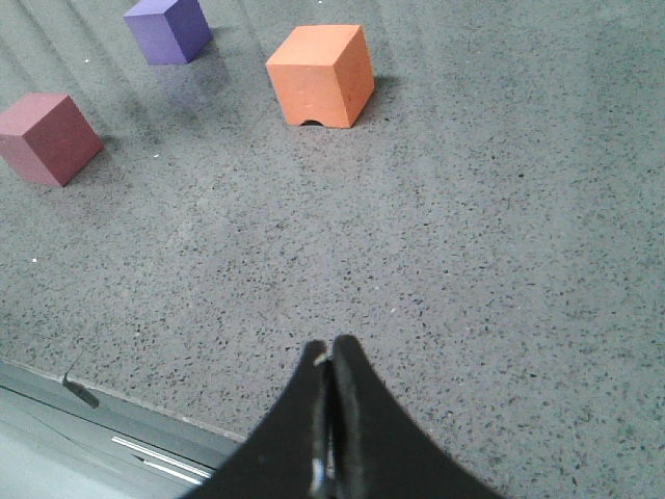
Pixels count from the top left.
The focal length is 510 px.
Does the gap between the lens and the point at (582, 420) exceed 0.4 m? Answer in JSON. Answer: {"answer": false}
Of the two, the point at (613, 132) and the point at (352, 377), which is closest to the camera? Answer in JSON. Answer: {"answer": "point at (352, 377)"}
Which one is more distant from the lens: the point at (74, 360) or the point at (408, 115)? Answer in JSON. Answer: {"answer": "point at (408, 115)"}
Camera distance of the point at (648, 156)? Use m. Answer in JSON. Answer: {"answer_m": 0.328}
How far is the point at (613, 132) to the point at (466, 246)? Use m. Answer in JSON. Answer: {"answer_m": 0.137}
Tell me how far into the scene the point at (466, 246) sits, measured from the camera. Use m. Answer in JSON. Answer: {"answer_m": 0.315}
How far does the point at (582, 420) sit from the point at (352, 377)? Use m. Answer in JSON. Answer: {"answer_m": 0.187}
